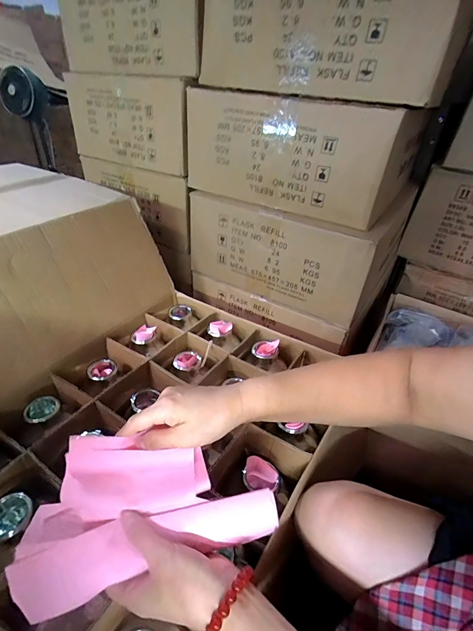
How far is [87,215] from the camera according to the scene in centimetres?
66.0

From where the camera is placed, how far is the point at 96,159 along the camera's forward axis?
1.010 m

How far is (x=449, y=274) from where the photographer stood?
3.419ft

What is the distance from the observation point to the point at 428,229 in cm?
102.3

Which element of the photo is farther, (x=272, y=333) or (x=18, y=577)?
(x=272, y=333)

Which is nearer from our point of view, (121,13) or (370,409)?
(370,409)

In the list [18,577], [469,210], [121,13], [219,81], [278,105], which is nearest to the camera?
[18,577]

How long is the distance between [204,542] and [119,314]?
490 millimetres

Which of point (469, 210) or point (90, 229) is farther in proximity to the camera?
point (469, 210)

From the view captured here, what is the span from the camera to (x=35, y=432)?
51.8cm

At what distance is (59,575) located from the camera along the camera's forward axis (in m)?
0.300

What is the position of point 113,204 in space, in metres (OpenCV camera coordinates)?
(-0.257, -0.232, 0.696)

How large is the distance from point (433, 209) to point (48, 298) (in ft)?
3.402

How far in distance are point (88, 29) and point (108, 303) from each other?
2.371 ft

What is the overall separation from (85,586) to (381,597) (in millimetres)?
298

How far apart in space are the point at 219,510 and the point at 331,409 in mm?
154

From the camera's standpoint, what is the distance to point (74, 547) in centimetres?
30.7

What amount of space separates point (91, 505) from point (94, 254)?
1.607ft

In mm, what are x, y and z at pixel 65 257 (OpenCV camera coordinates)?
(-325, -110, 631)

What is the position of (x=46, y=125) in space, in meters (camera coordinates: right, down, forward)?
(-1.281, -1.281, 2.234)

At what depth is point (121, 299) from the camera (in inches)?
27.85

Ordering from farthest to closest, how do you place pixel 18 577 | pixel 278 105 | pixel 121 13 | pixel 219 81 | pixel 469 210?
pixel 469 210 > pixel 121 13 > pixel 219 81 > pixel 278 105 > pixel 18 577

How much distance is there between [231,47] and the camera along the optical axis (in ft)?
2.087
